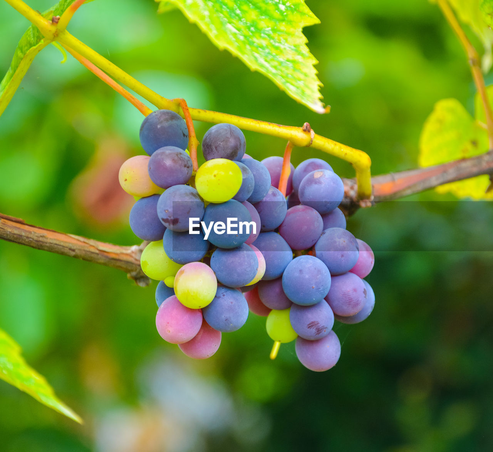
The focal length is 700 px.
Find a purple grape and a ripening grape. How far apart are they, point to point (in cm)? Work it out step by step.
Purple grape: at (223, 218), depth ~ 21.7 cm
Ripening grape: at (163, 131), depth ~ 22.4 cm
Gap across the image ~ 3.4 cm
Depth gap = 22.4 - 21.7 = 0.7 cm
Straight-line distance = sqrt(gap across the image**2 + depth gap**2) = sqrt(3.4**2 + 0.7**2) = 3.5 cm
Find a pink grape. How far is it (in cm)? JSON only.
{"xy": [177, 321], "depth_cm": 22.6}
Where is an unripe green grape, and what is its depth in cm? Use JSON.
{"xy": [218, 180], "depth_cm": 21.1}
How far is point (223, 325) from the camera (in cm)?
22.7
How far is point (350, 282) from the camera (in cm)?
24.9
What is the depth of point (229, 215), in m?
0.217
